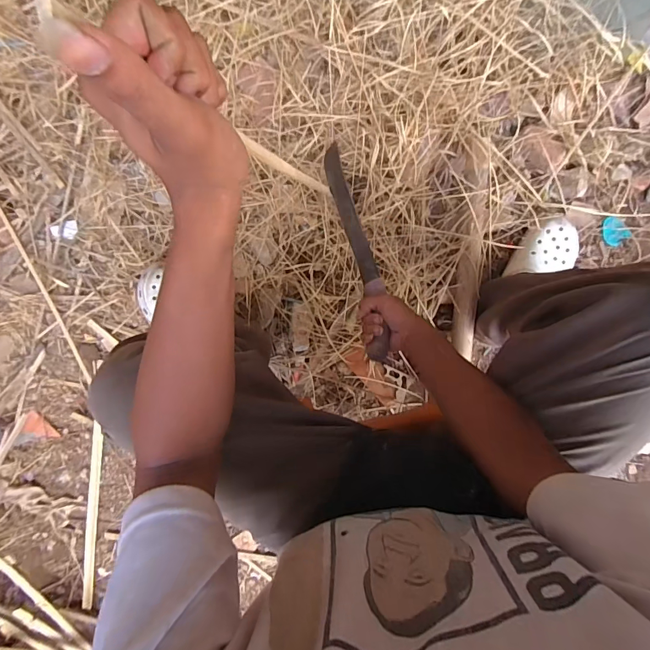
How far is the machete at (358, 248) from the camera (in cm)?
67.9
